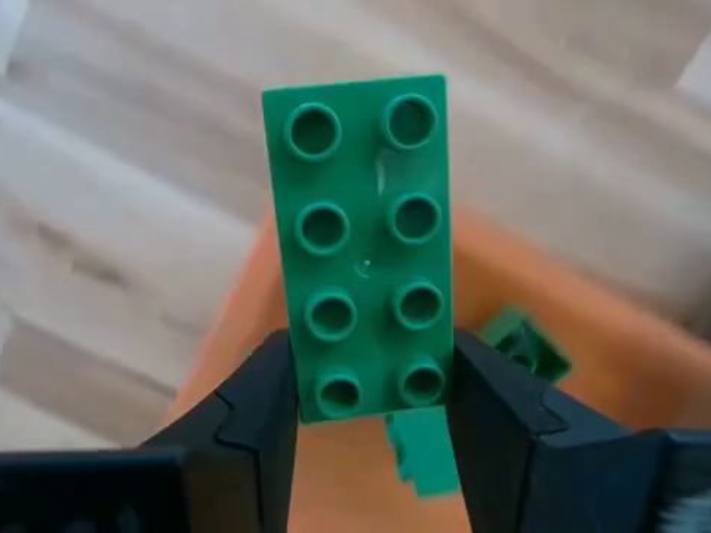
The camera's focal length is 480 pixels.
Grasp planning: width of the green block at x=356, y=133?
30mm
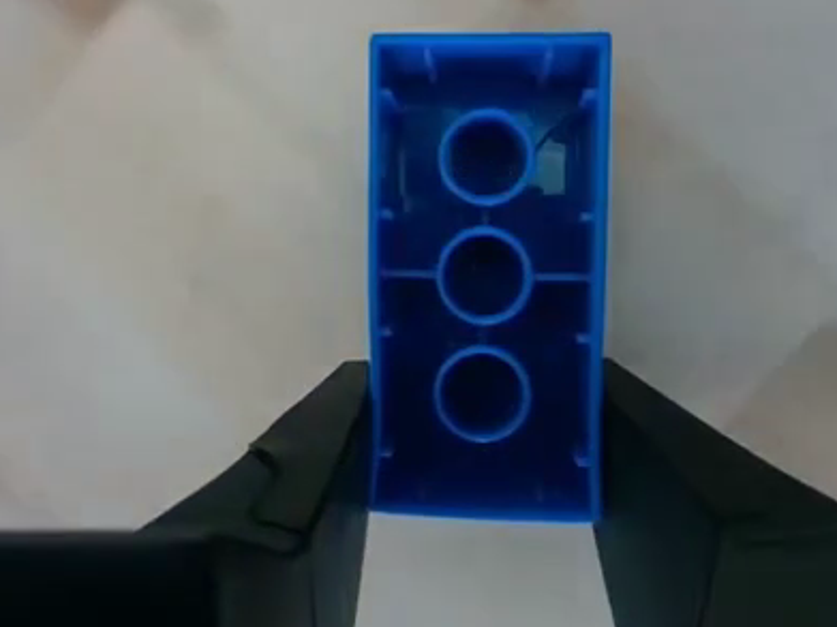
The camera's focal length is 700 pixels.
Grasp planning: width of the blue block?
29mm
